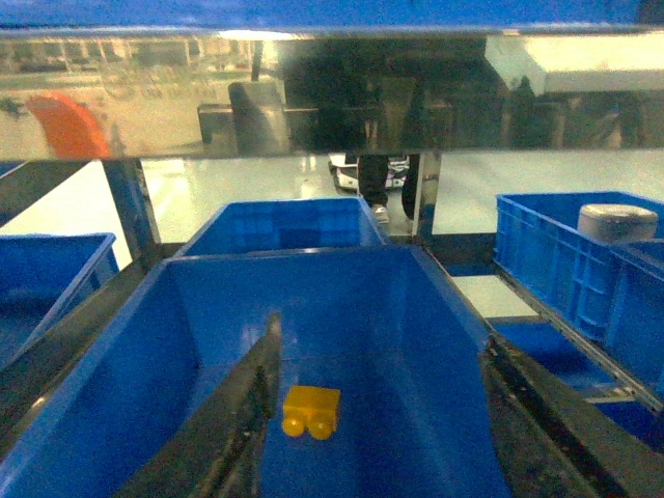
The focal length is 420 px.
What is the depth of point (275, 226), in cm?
101.9
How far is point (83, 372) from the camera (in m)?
0.342
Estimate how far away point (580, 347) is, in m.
0.699
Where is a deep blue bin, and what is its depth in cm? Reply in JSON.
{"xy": [447, 301], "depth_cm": 44.5}
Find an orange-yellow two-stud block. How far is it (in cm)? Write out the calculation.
Pixel: (311, 412)
Edges: (284, 409), (338, 415)
Size in pixels = sqrt((338 - 284)**2 + (415 - 409)**2) = 54 px
Actual size ~ 6.5 cm
Depth = focal length * actual size / size in pixels = 420 * 6.5 / 54 = 50.6 cm
